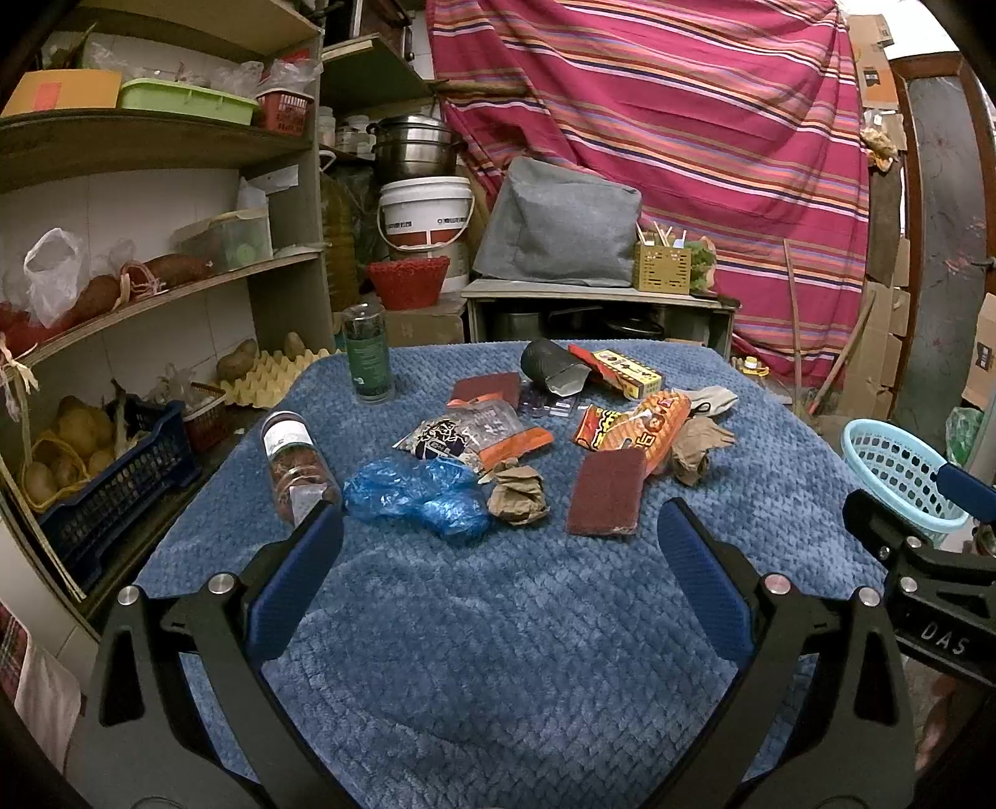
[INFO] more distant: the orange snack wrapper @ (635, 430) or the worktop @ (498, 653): orange snack wrapper
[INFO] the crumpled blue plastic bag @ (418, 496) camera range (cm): 27
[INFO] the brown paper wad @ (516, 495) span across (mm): 40
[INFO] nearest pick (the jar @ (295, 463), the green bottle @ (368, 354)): jar
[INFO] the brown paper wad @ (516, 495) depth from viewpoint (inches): 11
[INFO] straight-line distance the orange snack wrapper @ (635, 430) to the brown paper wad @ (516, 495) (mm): 137
